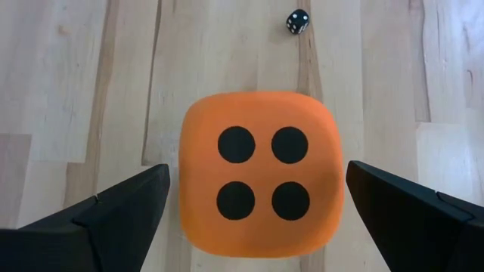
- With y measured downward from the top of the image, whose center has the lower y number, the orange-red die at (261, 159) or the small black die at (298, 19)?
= the small black die
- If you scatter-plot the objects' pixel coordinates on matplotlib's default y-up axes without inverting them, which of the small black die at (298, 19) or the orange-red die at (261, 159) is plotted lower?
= the small black die
